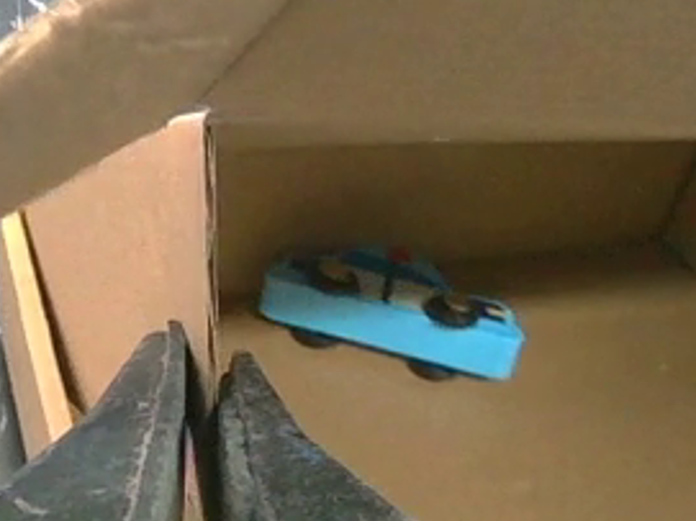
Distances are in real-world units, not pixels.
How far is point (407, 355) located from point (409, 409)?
0.018 metres

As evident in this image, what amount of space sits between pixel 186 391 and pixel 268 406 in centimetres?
2.2

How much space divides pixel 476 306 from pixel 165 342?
0.680 feet

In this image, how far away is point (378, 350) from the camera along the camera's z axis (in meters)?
0.332

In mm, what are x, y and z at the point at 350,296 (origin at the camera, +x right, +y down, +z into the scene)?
(0, 11, 326)

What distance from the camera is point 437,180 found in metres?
0.329

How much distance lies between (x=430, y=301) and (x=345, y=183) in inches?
1.95

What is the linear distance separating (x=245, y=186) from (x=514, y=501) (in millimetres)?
122

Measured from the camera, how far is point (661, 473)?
32.3 centimetres

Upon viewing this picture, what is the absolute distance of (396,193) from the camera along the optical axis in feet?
1.071

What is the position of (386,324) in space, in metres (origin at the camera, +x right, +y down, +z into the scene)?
(0.012, 0.020, 0.326)

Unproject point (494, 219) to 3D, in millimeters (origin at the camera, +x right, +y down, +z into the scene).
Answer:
(49, -14, 357)

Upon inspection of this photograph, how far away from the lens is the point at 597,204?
37.1 cm

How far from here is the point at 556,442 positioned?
1.060 ft

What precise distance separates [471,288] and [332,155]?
0.085 meters

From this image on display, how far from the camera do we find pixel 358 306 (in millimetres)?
325

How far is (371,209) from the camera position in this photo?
328 millimetres

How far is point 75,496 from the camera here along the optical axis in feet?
0.283
